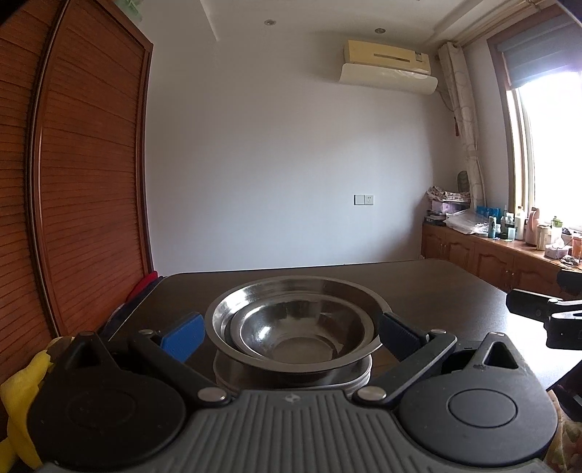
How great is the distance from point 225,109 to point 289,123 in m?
0.525

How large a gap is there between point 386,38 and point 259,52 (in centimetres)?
110.3

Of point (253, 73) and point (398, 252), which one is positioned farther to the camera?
point (398, 252)

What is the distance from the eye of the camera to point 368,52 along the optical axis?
5.377 feet

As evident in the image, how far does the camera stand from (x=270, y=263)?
2.179 m

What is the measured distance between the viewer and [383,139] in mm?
1970

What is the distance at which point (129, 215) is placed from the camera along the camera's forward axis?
1.043 meters

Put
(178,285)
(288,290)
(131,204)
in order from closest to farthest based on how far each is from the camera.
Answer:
(288,290)
(178,285)
(131,204)

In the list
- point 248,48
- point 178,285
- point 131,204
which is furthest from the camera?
point 248,48

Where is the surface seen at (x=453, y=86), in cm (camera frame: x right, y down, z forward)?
(128.8, -133.0, 159.6)

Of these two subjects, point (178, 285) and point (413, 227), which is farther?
point (413, 227)

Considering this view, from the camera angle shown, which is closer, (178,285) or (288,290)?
(288,290)

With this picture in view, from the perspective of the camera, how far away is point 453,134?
1.942m

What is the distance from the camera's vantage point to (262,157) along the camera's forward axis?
1.983 m

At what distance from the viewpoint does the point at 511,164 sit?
1.335m

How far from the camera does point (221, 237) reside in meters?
2.114

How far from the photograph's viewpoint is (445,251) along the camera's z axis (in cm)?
182.1

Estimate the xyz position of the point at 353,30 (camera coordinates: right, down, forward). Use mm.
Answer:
(495, -1829, 1635)

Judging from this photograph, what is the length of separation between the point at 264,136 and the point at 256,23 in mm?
1001

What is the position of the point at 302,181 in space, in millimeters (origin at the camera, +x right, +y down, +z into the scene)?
(69, -540, 2038)

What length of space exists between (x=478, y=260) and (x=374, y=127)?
1.286 meters

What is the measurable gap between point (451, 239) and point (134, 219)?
198.4 centimetres

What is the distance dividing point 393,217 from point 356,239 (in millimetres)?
365
